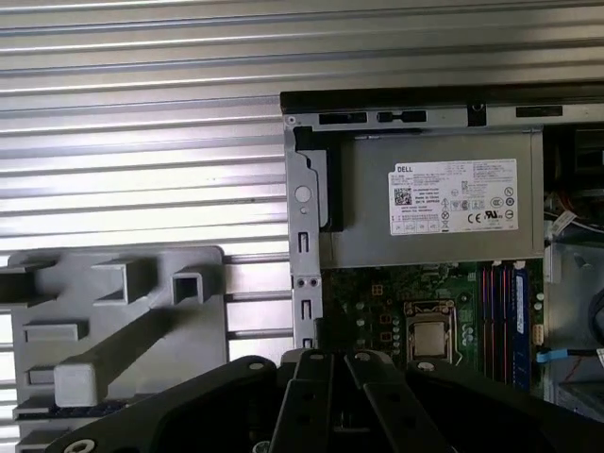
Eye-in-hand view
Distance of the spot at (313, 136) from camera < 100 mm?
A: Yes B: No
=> B: No
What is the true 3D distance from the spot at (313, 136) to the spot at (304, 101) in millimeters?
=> 20 mm.
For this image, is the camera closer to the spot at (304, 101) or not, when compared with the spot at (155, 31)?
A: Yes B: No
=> A: Yes
